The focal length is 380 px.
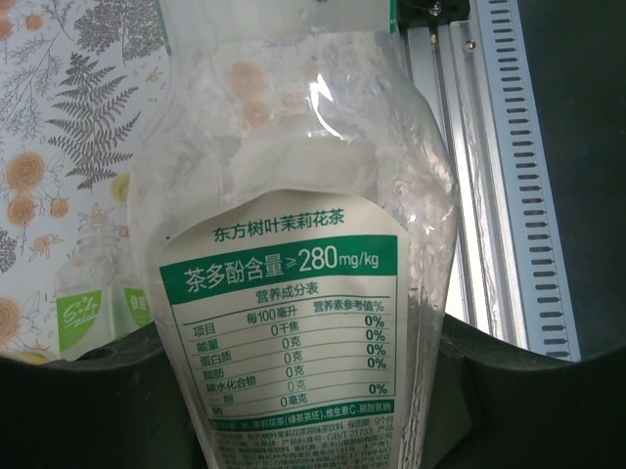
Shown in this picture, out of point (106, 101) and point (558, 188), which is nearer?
point (558, 188)

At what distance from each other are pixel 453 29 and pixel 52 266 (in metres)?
0.455

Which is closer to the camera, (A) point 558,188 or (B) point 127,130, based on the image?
(A) point 558,188

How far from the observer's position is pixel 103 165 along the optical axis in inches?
14.89

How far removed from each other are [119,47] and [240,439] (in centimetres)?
45.1

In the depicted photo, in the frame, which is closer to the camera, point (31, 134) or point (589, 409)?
point (589, 409)

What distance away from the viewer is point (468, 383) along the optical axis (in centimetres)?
6.7

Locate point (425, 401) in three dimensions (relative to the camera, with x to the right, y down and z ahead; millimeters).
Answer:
(24, 34, 78)

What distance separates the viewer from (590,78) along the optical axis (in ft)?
1.182

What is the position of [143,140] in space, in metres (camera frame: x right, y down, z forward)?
(-0.165, -0.095, 0.379)

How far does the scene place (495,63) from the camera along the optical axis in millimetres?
370

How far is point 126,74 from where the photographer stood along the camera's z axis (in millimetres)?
397

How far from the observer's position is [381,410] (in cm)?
7.3

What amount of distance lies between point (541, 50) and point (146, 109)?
0.396 m

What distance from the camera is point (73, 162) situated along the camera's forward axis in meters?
0.381

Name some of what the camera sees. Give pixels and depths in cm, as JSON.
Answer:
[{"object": "slim bottle", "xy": [293, 244], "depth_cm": 6.4}]

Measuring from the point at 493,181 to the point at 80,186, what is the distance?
15.54 inches

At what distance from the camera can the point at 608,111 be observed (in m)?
0.353
